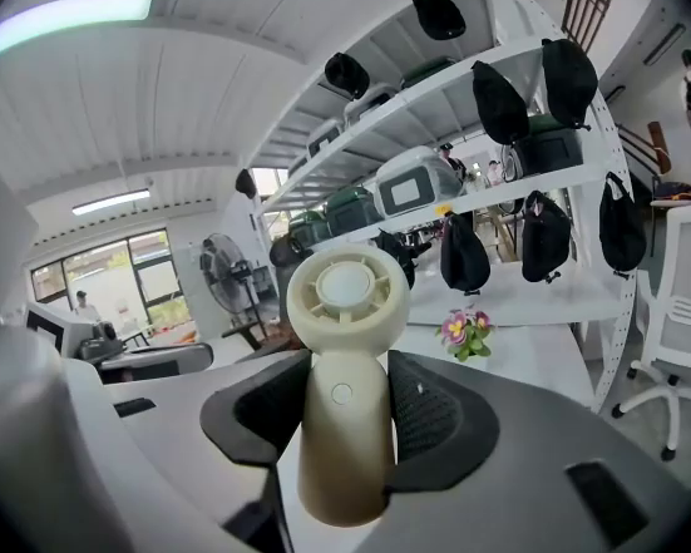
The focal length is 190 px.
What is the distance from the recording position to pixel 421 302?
2.683 feet

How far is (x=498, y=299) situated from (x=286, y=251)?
1.018m

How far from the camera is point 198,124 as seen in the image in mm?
1501

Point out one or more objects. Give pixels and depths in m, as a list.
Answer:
- fan (342,381): 0.084 m

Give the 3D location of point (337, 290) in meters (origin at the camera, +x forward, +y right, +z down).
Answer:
(0.104, -0.004, 0.008)

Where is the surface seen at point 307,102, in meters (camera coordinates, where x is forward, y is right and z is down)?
(0.820, -0.221, -0.985)

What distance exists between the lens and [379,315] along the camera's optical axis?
0.095 m

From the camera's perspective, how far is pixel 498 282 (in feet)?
2.383

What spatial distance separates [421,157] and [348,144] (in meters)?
0.327

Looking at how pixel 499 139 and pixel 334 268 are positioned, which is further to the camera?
pixel 499 139

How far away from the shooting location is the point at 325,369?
8.8 cm

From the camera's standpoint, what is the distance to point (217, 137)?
186.2 cm

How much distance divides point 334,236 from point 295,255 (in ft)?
0.815

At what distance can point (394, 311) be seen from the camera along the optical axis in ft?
0.315

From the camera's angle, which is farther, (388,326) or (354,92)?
(354,92)

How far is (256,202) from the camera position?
138.6cm

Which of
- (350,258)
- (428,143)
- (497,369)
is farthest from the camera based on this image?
(428,143)

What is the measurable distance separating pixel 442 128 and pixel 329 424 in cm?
119.1
